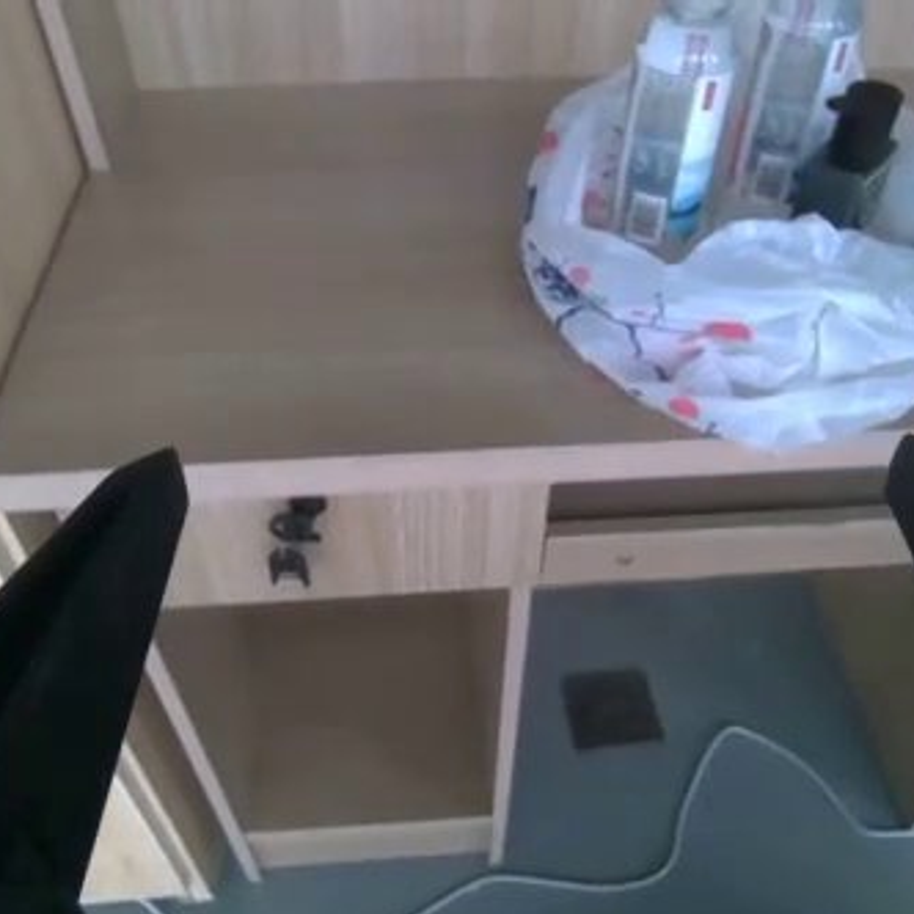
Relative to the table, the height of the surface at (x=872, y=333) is 5.3 cm.
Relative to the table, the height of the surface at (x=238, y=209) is 0.0 cm.
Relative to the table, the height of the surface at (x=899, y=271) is 6.8 cm.
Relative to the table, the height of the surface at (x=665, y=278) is 7.7 cm.
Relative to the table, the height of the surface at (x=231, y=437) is 0.0 cm.
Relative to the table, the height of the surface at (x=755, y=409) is 2.5 cm.
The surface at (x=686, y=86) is 13.7 cm above the table.
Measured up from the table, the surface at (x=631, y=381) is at 2.2 cm.
